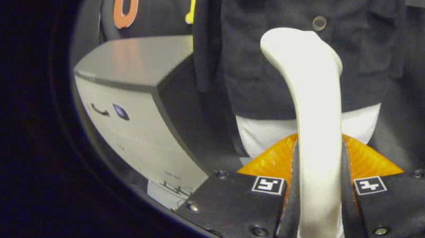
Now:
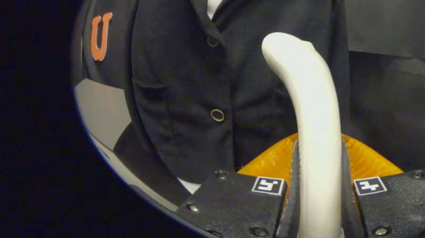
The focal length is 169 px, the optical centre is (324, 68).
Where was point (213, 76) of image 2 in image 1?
out of view
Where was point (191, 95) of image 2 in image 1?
[297, 5]
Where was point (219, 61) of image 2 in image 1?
out of view
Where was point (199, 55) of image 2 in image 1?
out of view
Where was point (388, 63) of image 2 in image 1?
out of view
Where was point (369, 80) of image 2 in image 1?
[411, 31]
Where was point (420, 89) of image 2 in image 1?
out of view
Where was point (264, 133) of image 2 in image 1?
[353, 46]
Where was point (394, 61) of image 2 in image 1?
out of view
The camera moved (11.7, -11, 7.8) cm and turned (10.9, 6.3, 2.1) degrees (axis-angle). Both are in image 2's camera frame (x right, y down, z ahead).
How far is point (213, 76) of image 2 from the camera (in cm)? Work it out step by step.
Same point in image 1: out of view, so can't triangulate
Depth by eye ≈ 19.9 cm
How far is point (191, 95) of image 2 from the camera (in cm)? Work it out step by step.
Same point in image 1: (297, 5)
Lens distortion: too large to triangulate
Depth by eye ≈ 18.2 cm
